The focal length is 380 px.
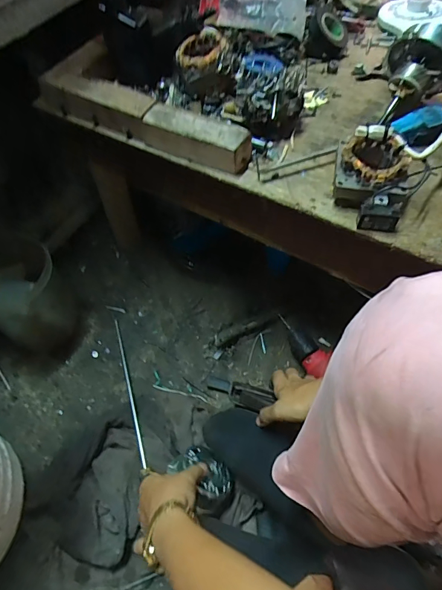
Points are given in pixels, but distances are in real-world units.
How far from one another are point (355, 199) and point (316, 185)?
0.05m

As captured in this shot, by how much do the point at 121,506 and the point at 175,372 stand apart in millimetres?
219

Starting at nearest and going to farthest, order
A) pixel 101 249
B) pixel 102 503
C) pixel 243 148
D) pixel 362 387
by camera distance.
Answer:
pixel 362 387 → pixel 243 148 → pixel 102 503 → pixel 101 249

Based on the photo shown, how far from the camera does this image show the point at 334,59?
55.0cm

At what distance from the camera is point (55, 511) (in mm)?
540

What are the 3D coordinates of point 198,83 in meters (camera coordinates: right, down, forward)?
(-0.028, -0.263, 0.479)

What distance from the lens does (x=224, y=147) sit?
0.42 meters

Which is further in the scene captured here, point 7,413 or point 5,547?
point 7,413

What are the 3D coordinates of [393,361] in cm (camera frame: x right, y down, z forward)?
(7.4, 2.8, 16.6)

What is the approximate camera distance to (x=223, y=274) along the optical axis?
74.3cm

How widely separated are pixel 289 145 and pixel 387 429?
1.244 ft

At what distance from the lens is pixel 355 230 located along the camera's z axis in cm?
39.9

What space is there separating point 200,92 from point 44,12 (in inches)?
9.79

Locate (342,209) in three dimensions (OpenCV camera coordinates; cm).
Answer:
(13.0, -9.2, 41.3)

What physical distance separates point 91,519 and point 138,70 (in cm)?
61.2

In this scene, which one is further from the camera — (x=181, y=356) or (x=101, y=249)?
(x=101, y=249)

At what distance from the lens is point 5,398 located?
64.2 cm

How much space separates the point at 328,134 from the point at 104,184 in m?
0.40

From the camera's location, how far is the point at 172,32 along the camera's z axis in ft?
1.61

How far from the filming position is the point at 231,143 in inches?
16.40

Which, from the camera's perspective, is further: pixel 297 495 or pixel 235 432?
pixel 235 432

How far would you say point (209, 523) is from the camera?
0.47 m

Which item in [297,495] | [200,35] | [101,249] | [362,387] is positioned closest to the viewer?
[362,387]
